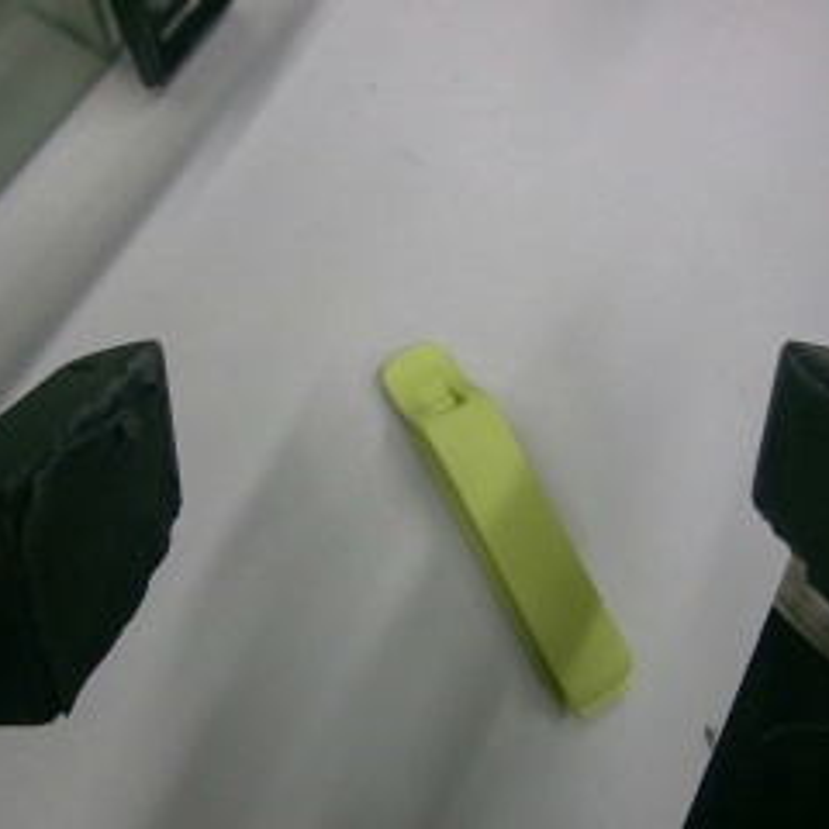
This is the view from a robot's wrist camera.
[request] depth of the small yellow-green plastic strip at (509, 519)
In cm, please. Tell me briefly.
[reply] In camera coordinates, the small yellow-green plastic strip at (509, 519) has a depth of 12.2 centimeters.
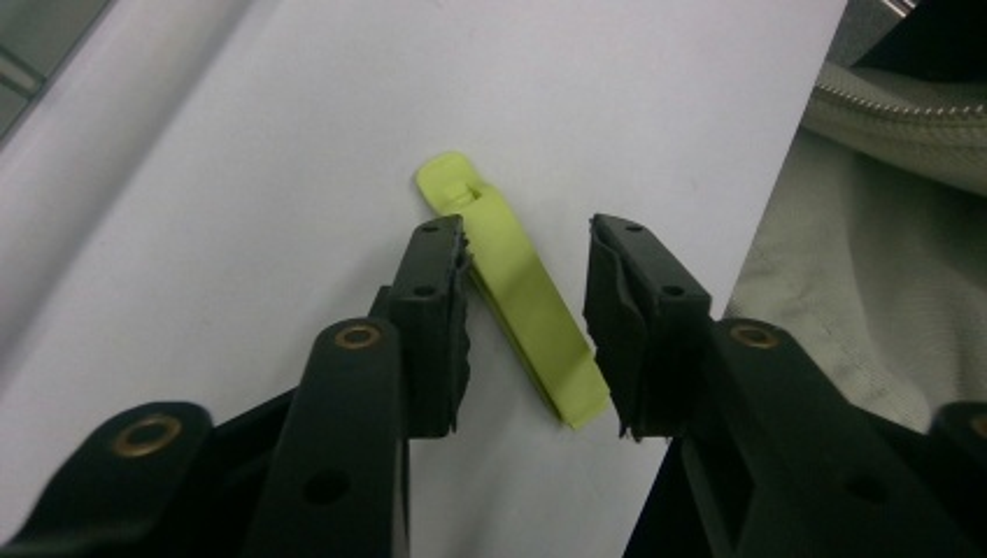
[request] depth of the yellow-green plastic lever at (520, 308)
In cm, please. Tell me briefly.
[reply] In camera coordinates, the yellow-green plastic lever at (520, 308) has a depth of 11.1 centimeters.
